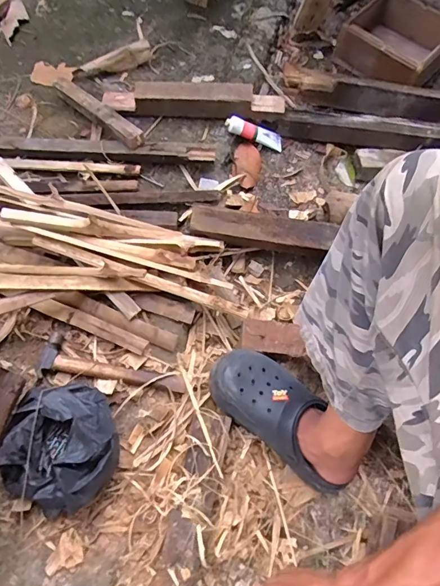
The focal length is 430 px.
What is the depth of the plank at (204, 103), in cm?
94.6
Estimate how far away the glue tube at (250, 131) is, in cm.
94.9
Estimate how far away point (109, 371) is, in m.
0.698
